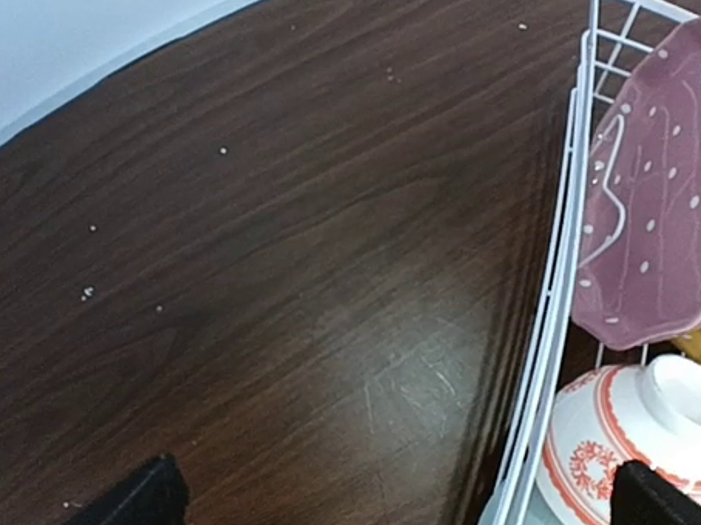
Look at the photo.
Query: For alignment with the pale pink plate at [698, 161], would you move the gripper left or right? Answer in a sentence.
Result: To reach the pale pink plate at [698, 161], the hand has to go right.
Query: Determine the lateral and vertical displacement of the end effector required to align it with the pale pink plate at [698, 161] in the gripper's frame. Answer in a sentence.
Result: To line the gripper up with the pale pink plate at [698, 161] in its own frame, it should move 13.9 centimetres right and 2.8 centimetres up.
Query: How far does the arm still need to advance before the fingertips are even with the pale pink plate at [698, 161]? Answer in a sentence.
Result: In the gripper's forward direction, the gap from the tips to the pale pink plate at [698, 161] measures 14.2 centimetres.
